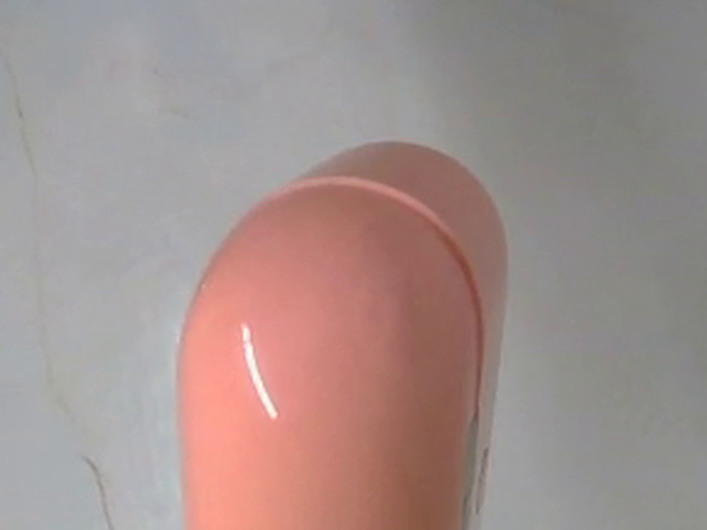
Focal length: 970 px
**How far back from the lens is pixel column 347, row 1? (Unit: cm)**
28.7 cm

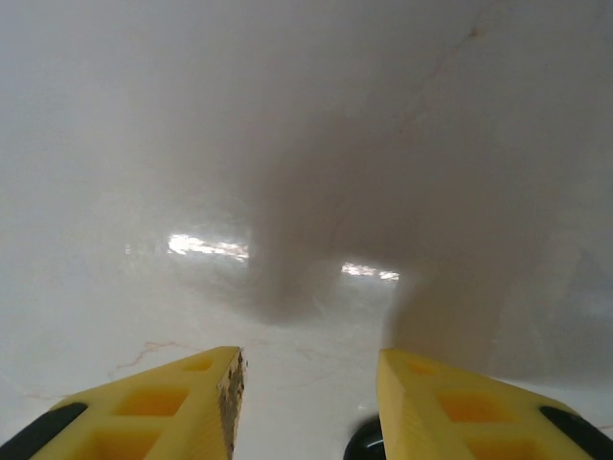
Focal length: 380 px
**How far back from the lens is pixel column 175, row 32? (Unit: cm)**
7.3 cm

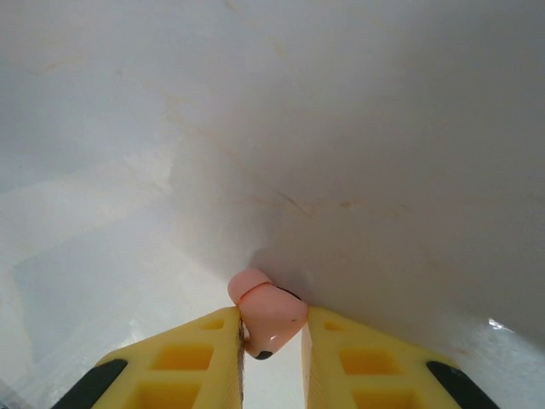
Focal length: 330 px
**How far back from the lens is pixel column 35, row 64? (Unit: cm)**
10.6 cm

